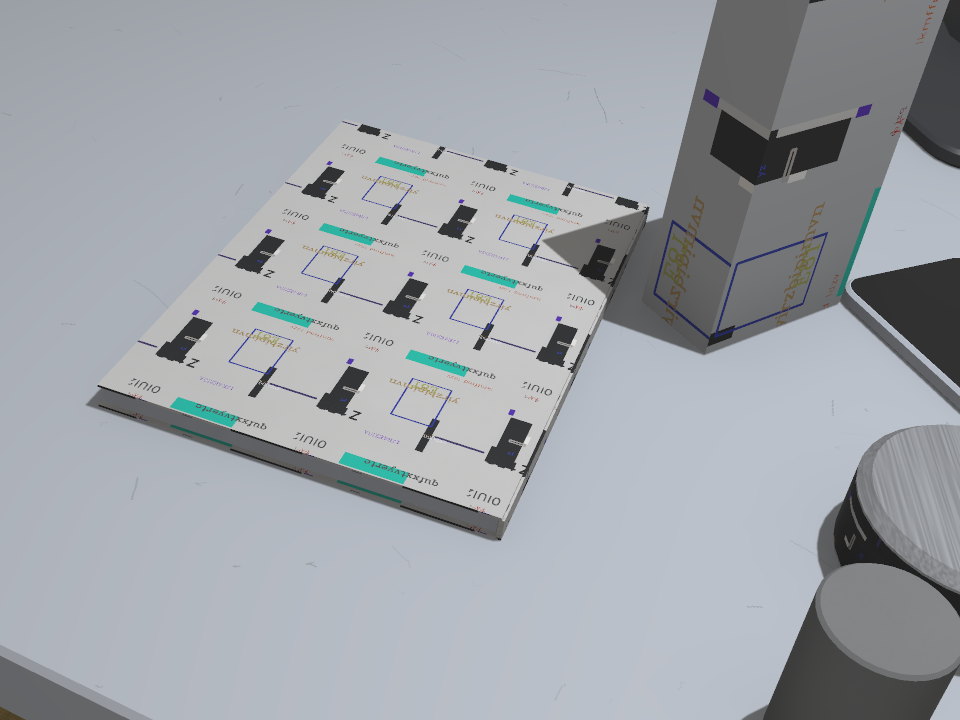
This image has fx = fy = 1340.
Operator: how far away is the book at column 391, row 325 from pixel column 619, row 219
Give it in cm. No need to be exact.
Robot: The straight-line distance between pixel column 619, row 219 and the book at column 391, row 325 is 14 cm.
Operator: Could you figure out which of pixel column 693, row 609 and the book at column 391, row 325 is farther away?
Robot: Between the book at column 391, row 325 and pixel column 693, row 609, the one that lies farther from the camera is the book at column 391, row 325.
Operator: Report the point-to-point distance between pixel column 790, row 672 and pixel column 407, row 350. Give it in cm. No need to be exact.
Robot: Between pixel column 790, row 672 and pixel column 407, row 350, the distance is 19 cm.
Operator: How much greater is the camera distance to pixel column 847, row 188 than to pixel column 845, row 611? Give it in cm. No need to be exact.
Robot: The depth of pixel column 847, row 188 exceeds that of pixel column 845, row 611 by 17 cm.
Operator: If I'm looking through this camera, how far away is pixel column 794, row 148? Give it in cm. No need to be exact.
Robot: The camera is separated from pixel column 794, row 148 by 50 cm.
